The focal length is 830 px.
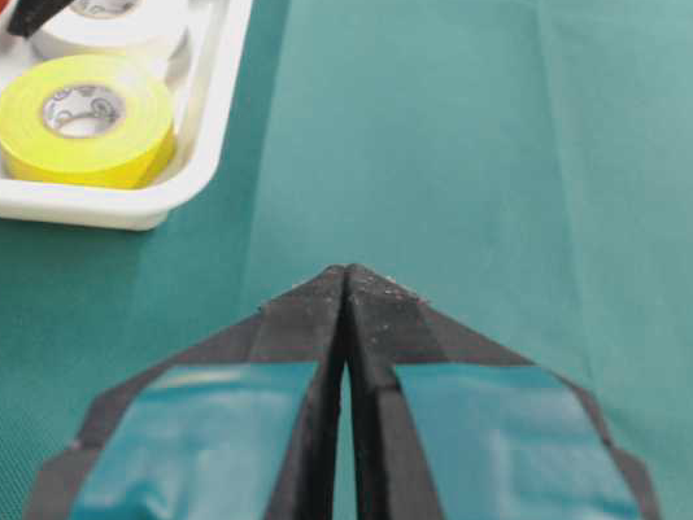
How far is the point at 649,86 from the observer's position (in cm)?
39.7

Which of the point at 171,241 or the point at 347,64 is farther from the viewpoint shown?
the point at 347,64

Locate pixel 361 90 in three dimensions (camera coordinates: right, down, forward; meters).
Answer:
(0.007, -0.077, 0.374)

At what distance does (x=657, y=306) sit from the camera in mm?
314

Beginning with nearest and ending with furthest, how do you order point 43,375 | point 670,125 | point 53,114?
point 43,375 → point 53,114 → point 670,125

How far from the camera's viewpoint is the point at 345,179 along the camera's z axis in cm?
33.8

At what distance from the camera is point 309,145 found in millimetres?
348

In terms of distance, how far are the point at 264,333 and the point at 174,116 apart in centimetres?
25.5

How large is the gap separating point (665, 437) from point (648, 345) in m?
0.037

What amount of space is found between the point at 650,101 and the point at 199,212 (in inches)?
8.63

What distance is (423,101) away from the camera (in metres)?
0.374

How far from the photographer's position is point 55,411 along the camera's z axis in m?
0.261

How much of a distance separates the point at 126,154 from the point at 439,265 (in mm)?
126

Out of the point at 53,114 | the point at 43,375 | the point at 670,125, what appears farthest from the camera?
the point at 670,125

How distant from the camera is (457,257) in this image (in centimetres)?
31.9

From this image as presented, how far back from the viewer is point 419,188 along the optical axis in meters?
0.339

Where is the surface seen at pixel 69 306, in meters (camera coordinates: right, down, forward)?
(-0.097, 0.016, 0.286)

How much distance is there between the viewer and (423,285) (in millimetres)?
308

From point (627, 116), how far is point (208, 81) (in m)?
0.191

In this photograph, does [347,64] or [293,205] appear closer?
[293,205]

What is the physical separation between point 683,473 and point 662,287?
0.255ft

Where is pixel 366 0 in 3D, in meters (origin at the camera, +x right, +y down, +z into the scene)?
(0.010, -0.131, 0.418)
